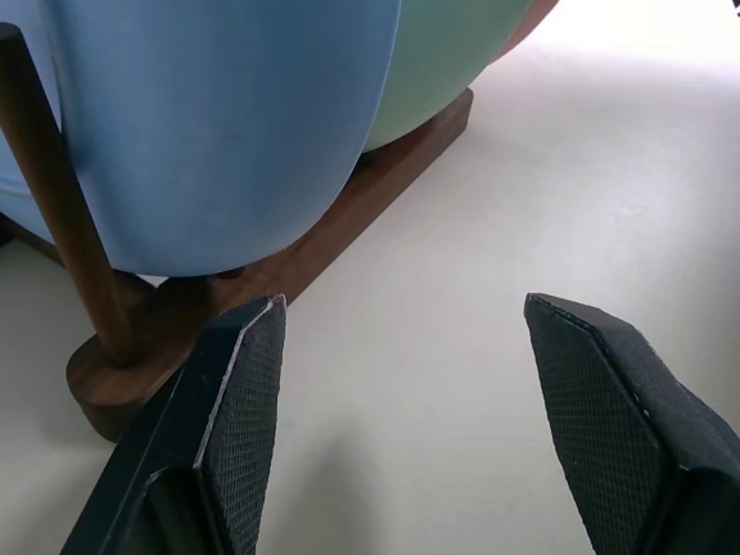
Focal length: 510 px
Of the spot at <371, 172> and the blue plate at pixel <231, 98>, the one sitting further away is the spot at <371, 172>.
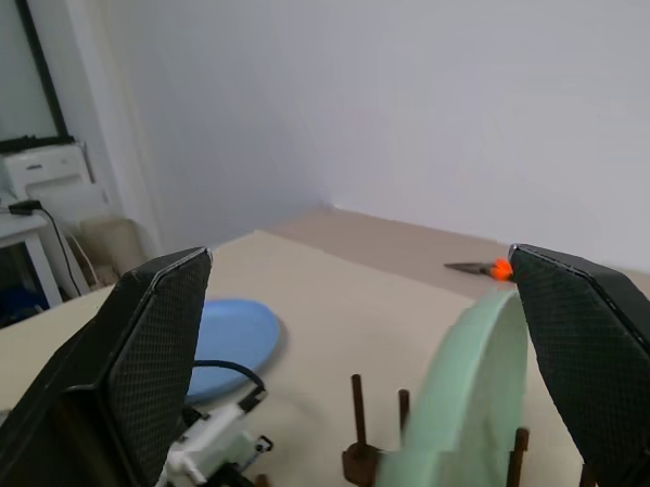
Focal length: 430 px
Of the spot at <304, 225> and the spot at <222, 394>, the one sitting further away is the spot at <304, 225>.
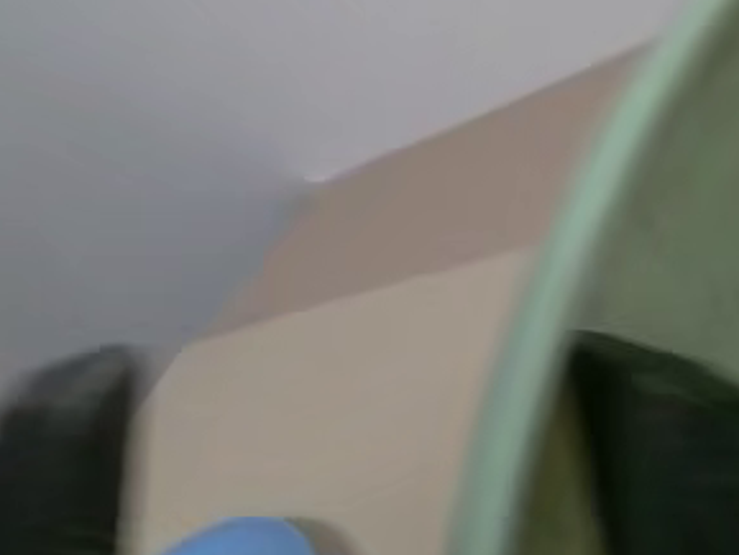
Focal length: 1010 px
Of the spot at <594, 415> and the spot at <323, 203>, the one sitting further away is the spot at <323, 203>.
